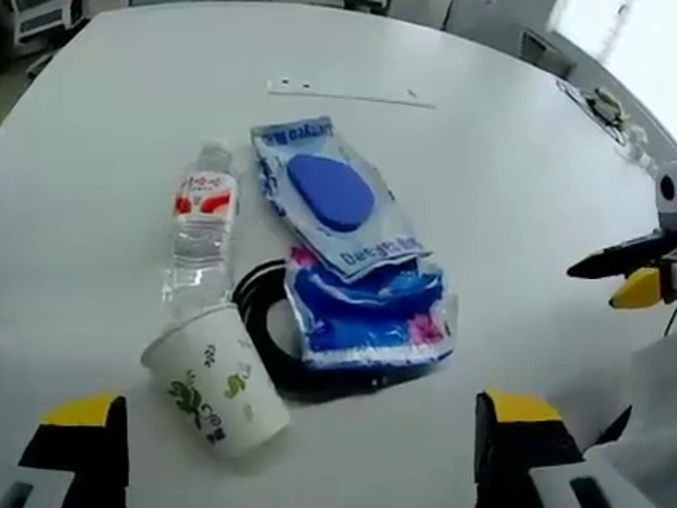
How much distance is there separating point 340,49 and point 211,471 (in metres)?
0.724

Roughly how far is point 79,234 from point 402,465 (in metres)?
0.339

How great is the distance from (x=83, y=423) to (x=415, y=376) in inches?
9.39

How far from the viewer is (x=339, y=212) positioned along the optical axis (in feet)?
1.020

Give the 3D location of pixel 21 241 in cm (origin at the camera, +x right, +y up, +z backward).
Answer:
(-30.7, 1.2, -22.5)

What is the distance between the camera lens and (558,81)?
1.183 meters

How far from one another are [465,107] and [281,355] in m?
0.580

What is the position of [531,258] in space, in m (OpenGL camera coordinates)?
(0.243, -0.007, -0.380)

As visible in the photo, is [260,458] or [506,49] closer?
[260,458]

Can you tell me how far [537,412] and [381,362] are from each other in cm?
15.7

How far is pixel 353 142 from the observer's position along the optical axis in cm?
42.0

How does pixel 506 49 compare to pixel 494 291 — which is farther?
pixel 506 49

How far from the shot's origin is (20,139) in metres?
0.294

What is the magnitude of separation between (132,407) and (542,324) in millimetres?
394

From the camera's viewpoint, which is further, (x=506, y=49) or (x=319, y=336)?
(x=506, y=49)

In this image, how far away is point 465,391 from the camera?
261 millimetres

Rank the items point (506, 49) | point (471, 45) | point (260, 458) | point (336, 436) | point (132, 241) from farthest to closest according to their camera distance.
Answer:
point (506, 49)
point (471, 45)
point (132, 241)
point (336, 436)
point (260, 458)

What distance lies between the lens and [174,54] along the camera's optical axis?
48.3 centimetres

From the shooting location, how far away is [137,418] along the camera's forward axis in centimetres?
18.6

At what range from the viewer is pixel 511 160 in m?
0.513

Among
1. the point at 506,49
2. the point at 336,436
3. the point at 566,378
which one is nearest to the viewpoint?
the point at 336,436

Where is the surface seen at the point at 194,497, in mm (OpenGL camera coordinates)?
(-89, -161, -166)

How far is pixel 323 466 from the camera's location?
0.203 meters
